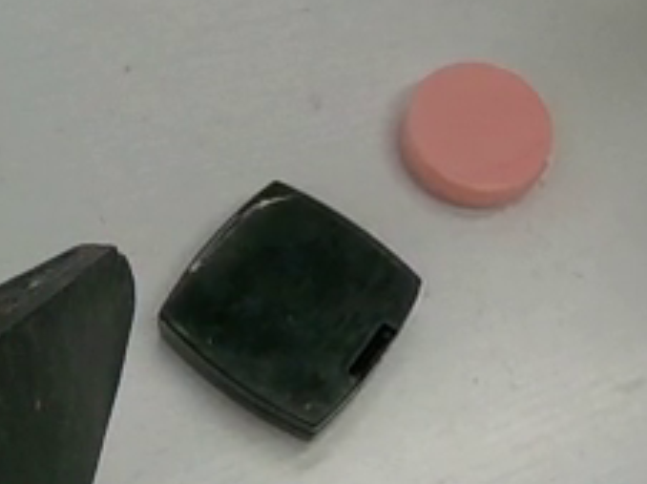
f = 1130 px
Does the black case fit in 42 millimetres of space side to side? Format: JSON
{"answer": false}
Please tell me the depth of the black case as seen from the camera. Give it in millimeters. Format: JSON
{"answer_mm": 359}
